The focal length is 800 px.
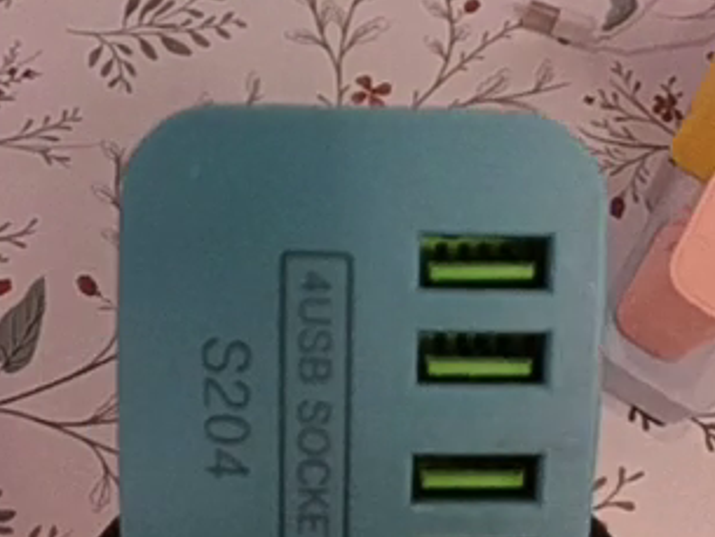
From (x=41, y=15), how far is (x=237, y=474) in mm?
264

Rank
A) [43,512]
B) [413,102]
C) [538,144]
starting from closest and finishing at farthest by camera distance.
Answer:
[538,144]
[43,512]
[413,102]

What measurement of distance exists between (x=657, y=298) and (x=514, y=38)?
0.136 meters

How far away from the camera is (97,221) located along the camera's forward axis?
0.259 m

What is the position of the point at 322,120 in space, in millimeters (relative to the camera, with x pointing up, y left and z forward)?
(15, 3, 78)

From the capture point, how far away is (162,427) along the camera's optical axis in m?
0.079

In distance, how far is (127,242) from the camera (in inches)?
3.10

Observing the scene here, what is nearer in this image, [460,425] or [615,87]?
[460,425]

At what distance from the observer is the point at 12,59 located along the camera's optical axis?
0.279m

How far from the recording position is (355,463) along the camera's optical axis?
7.9cm

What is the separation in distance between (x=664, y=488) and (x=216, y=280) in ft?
0.681

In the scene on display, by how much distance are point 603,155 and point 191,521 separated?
23.4cm

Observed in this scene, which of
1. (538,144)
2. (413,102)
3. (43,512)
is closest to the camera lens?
(538,144)

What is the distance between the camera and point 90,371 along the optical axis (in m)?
0.242

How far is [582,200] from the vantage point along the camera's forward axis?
0.076m

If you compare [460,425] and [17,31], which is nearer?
[460,425]

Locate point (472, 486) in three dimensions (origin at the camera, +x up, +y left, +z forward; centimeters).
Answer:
(-2.3, -1.2, 8.0)

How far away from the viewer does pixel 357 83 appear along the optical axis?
0.929 feet

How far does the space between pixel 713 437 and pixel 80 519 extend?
0.201 metres

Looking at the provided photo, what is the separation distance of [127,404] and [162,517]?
1.3cm

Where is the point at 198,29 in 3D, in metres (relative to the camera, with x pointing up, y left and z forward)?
(0.089, 0.060, 0.287)

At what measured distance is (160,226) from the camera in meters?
0.079

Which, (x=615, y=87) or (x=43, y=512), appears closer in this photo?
(x=43, y=512)
